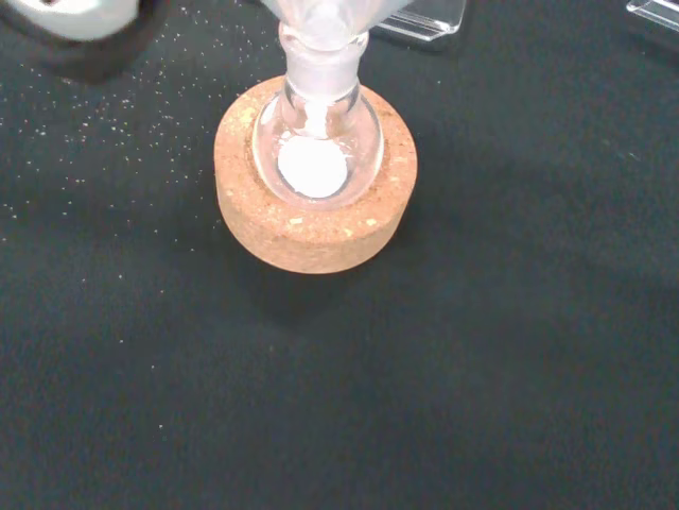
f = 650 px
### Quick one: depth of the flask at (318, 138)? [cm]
~23.4 centimetres

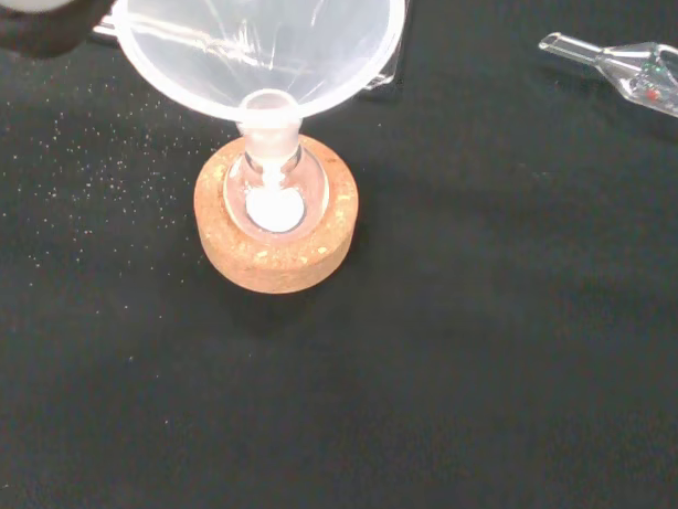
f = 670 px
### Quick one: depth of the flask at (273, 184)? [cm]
~30.8 centimetres

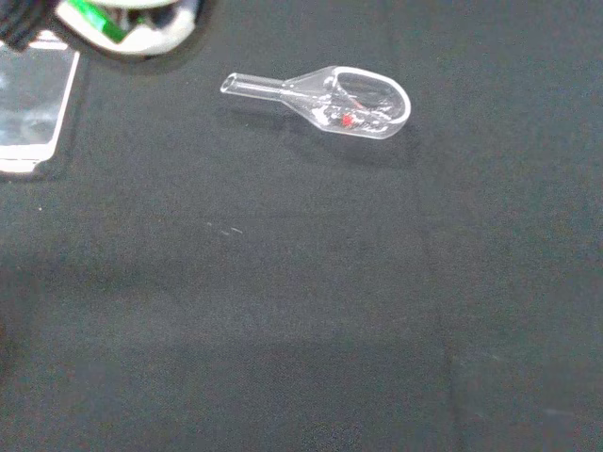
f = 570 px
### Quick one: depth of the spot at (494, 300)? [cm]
~28.3 centimetres

